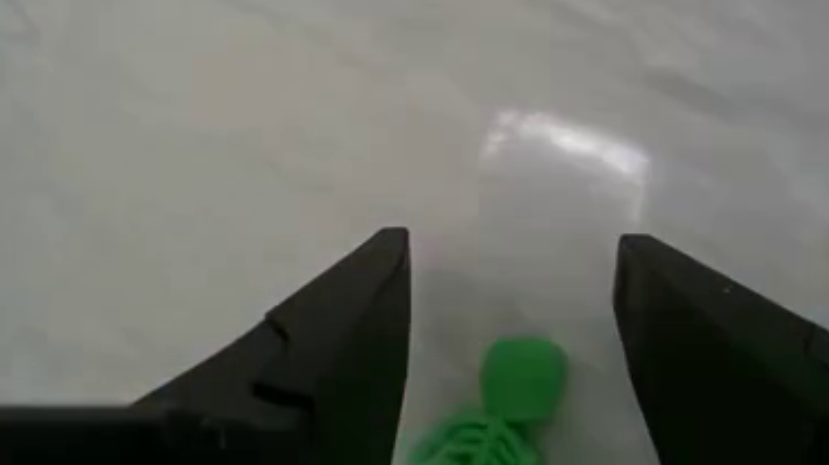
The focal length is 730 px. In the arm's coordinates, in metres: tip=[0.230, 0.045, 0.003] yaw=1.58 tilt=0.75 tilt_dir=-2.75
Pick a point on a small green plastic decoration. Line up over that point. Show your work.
Small green plastic decoration: pixel (475, 452)
Spot straight below the gripper: (520, 261)
Offset right in the image ≈ -0.007 m
Offset up in the image ≈ -0.027 m
Image right, in the arm's axes = (cos(yaw), sin(yaw)) = (cos(1.58), sin(1.58)) = (-0.009, 1.000)
Image up, in the arm's axes = (-sin(yaw), cos(yaw)) = (-1.000, -0.009)
Move = offset right × image right + offset up × image up = -0.007 × (-0.009, 1.000) + (-0.027) × (-1.000, -0.009) = (0.027, -0.007) m
Target = tip + move = (0.230, 0.045) + (0.027, -0.007) = (0.257, 0.038) m
Distance to move = √(0.027² + (-0.007)²) = 0.028 m
Lined up to begin with (within 0.02 m)? 0.028 ≥ 0.02, so no
